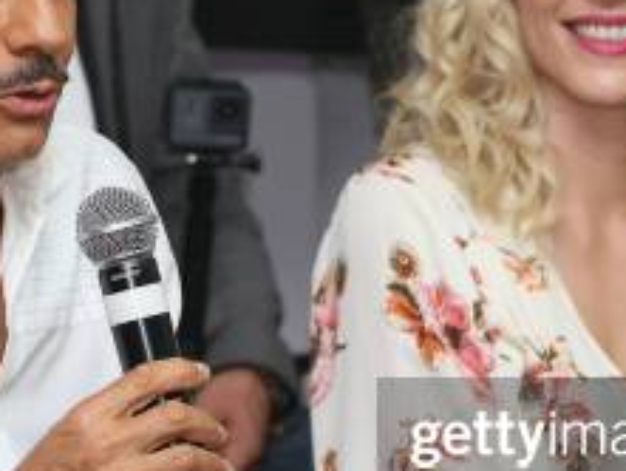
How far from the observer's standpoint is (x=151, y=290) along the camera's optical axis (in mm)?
4147

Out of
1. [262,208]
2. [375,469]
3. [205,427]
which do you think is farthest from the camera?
[262,208]

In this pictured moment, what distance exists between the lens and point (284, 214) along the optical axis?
812 centimetres

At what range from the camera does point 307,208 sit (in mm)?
8102

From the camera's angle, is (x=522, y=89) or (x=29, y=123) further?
(x=522, y=89)

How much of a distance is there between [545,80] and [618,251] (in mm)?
189

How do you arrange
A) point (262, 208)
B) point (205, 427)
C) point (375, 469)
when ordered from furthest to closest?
point (262, 208)
point (375, 469)
point (205, 427)

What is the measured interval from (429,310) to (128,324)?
1252 millimetres

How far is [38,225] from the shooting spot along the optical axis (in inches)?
190

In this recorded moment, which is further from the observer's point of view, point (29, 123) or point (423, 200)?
point (423, 200)

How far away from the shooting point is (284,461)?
650 cm

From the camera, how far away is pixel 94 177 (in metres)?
5.00

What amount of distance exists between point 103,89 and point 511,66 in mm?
857

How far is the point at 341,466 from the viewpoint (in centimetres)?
529

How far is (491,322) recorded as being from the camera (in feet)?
17.8

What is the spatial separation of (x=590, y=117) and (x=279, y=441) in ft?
2.74

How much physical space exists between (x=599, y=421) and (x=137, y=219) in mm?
1369

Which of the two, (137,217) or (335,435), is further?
(335,435)

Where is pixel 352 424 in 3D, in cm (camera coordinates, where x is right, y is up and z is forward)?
(4, -17, 530)

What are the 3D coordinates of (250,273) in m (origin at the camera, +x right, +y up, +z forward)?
(-0.07, -0.04, 6.64)

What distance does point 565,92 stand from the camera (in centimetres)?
585

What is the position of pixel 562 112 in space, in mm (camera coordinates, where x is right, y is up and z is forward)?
(247, 122, 5869)

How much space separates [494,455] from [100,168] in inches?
20.1
